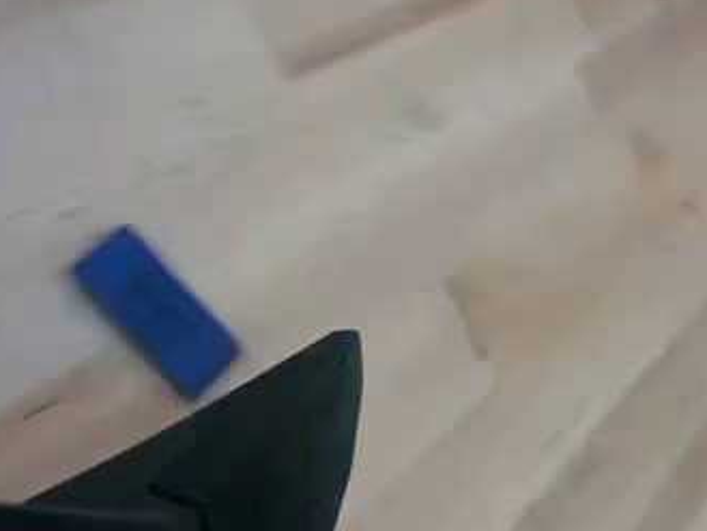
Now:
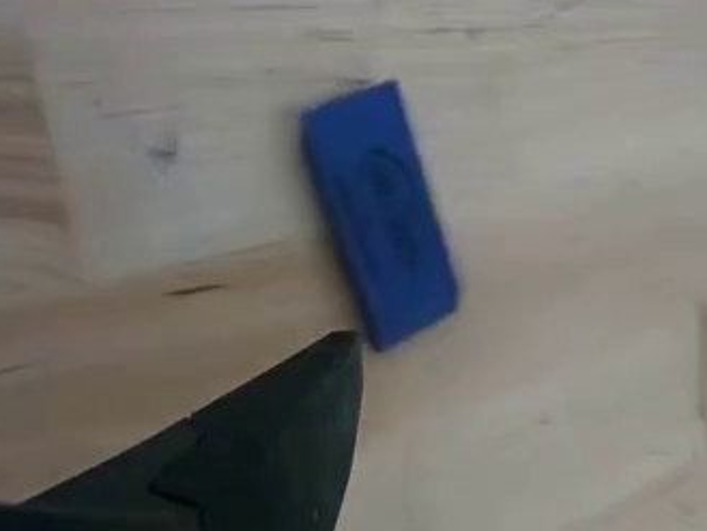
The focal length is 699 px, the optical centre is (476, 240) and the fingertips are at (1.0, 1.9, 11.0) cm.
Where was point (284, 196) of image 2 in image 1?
[82, 324]
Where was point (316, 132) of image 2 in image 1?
[87, 276]
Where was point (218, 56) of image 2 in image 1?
out of view
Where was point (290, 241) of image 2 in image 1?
[98, 351]
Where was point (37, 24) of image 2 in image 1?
out of view
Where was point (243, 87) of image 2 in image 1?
[23, 267]
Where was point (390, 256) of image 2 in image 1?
[173, 335]
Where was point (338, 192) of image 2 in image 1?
[118, 307]
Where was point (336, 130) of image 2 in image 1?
[100, 270]
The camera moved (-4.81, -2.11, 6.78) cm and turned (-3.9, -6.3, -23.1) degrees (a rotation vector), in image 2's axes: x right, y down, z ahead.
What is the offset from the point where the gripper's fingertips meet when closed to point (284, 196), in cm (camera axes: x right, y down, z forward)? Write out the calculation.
Same point in image 1: (82, 324)
Lens distortion: small
Without the rotation = (82, 324) rotated by (3.9, 6.3, 23.1) degrees = (183, 136)
Shift in x = 183 - 284 = -101 px
Pixels from centre = 183 - 476 = -293 px
Depth = (focal length * move right - pixels from centre * move ahead) / shift = (699 * (-4.81) - (-293) * 6.78) / (-101) = (-3362.19 - (-1986.54)) / (-101) = -1375.65 / (-101) = 13.6 cm
Right of the camera = (x - centre x) * depth / focal length = (284 - 476) * 13.6 / 699 = -3.7 cm
Down from the camera = (y - centre y) * depth / focal length = (196 - 240) * 13.6 / 699 = -0.9 cm
Offset = (right, down, depth) - fingertips = (-3.7, -0.9, 13.6) - (1.0, 1.9, 11.0) = (-4.7, -2.8, 2.6) cm
Between the fingers? no
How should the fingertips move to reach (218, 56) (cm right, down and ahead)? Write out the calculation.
Same point in image 1: out of view, so can't triangulate
Depth by eye ~ 11.9 cm
Right of the camera = (x - centre x) * depth / focal length = (218 - 476) * 11.9 / 699 = -4.4 cm
Down from the camera = (y - centre y) * depth / focal length = (56 - 240) * 11.9 / 699 = -3.1 cm
Offset = (right, down, depth) - fingertips = (-4.4, -3.1, 11.9) - (1.0, 1.9, 11.0) = (-5.4, -5.0, 0.9) cm
Between the fingers? no
